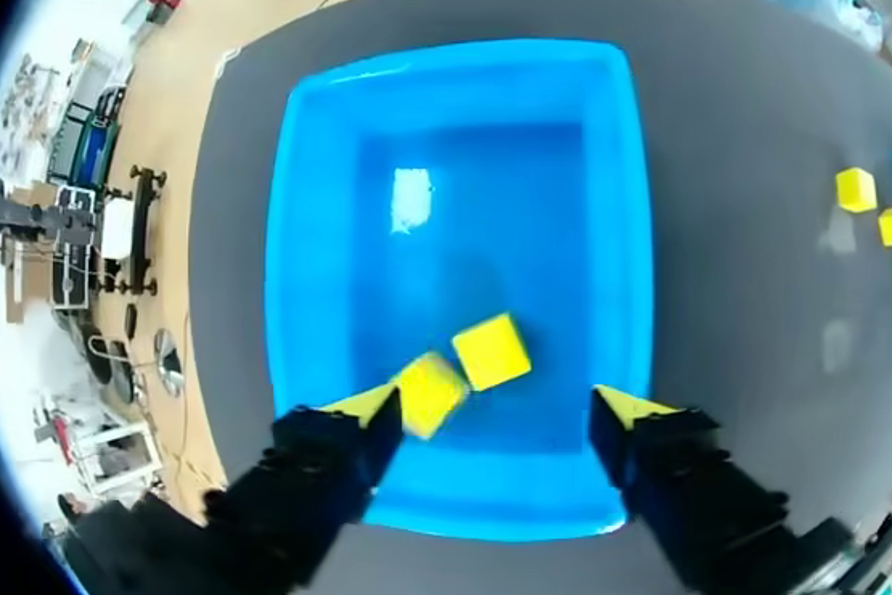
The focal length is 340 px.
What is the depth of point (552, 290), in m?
0.190
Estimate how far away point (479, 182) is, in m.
0.197
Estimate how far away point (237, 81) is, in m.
0.227
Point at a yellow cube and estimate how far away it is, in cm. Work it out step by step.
Location: (491, 351)
Endpoints: (478, 323), (504, 381)
Span in the image = sqrt((504 - 478)^2 + (381 - 323)^2) = 64 px
True span ≈ 3.4 cm
Distance from the camera = focal length * true span / span in the image = 340 * 3.4 / 64 = 18.1 cm
